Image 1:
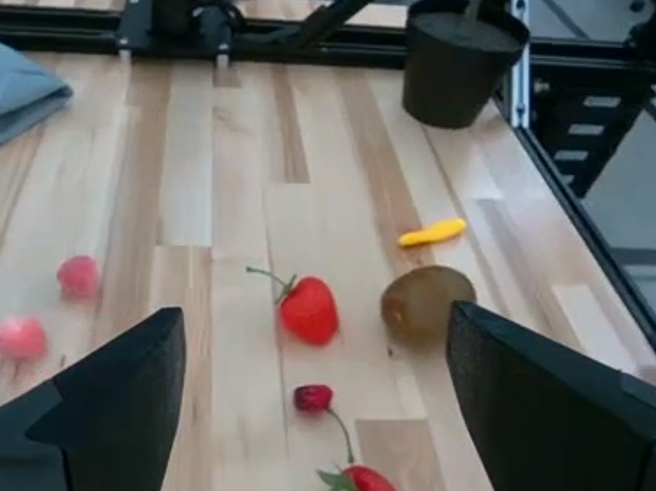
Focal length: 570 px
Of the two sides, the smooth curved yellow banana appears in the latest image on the right.
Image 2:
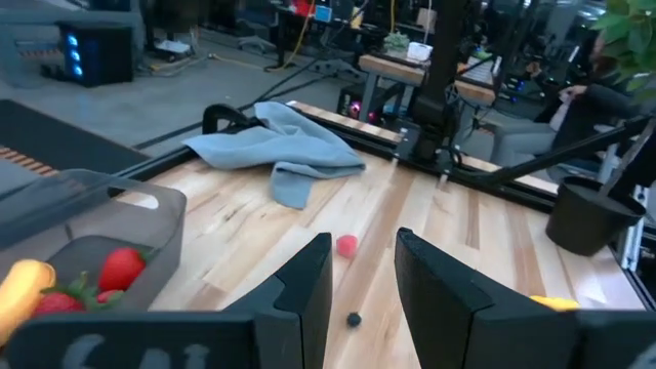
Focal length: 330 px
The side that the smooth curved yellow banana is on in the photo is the left.
